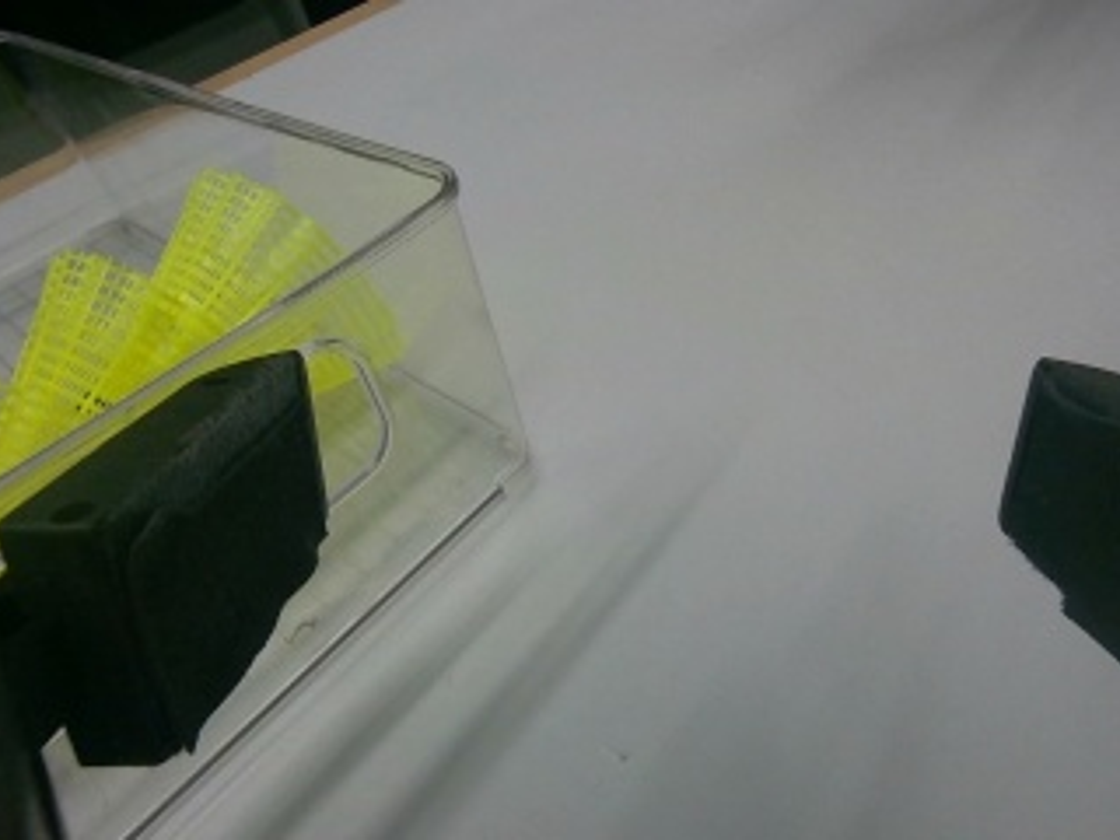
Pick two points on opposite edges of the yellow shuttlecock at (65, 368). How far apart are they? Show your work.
Physical size: about 1.7 cm
Edges: (23, 354), (102, 381)
Size in pixels = sqrt((102 - 23)^2 + (381 - 354)^2) = 83 px
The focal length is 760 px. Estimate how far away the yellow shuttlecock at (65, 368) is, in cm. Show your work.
Depth = focal length * physical size / size in pixels = 760 * 1.7 / 83 = 15.6 cm
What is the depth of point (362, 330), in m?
0.13
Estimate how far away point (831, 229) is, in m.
0.24
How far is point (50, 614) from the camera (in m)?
0.06
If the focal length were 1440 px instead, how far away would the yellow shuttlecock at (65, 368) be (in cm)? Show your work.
Depth = focal length * physical size / size in pixels = 1440 * 1.7 / 83 = 29.5 cm
